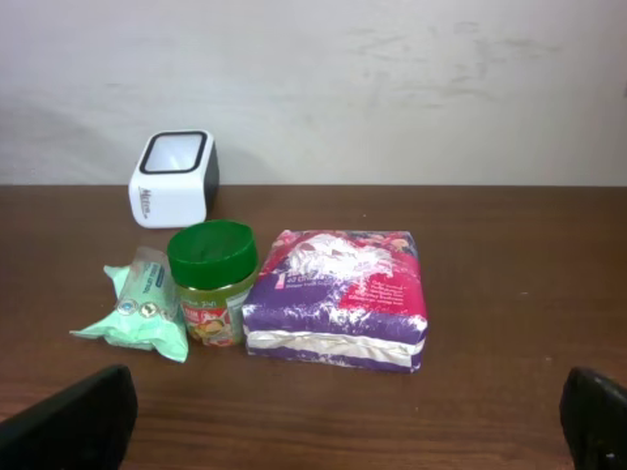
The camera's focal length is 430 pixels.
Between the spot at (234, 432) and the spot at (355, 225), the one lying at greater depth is the spot at (355, 225).
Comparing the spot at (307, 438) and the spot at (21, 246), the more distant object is the spot at (21, 246).
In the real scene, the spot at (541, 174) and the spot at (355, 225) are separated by 29.2 centimeters, point to point.
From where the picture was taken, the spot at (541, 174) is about 58.4 centimeters away.
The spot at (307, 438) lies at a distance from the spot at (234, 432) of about 4.8 centimeters.
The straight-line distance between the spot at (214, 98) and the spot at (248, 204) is 15.4 centimeters.
